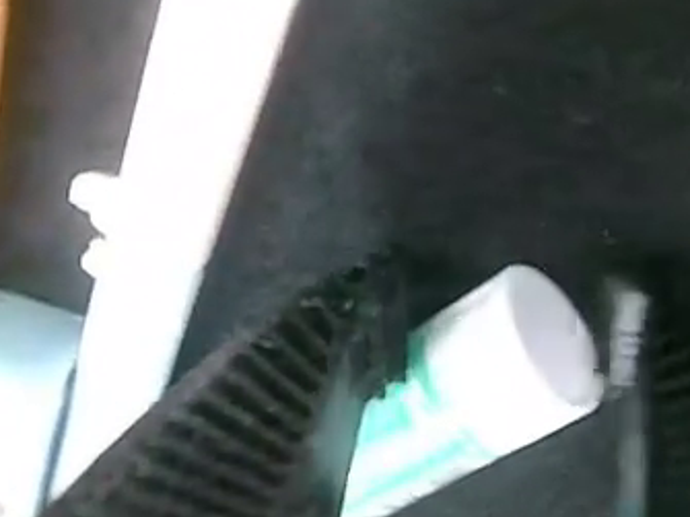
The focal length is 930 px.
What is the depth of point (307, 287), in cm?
12.2
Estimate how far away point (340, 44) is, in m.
0.104
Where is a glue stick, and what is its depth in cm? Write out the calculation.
Location: (503, 365)
Opposite edges: (414, 338), (479, 467)
Size in pixels = √((479 − 414)² + (467 − 338)²) = 144 px
Physical size ≈ 1.8 cm
Distance from the camera = focal length × physical size ÷ size in pixels = 930 × 1.8 ÷ 144 = 11.6 cm
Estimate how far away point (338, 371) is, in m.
0.107
